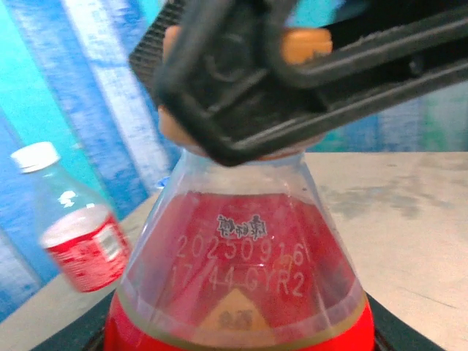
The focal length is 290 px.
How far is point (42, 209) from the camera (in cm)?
26.6
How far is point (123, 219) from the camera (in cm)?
64.4
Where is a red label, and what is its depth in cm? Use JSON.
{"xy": [93, 259], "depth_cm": 28.1}
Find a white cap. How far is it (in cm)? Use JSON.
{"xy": [36, 156], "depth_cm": 24.9}
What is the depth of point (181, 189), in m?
0.070
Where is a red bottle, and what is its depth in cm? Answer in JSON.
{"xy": [239, 265], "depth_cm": 6.0}
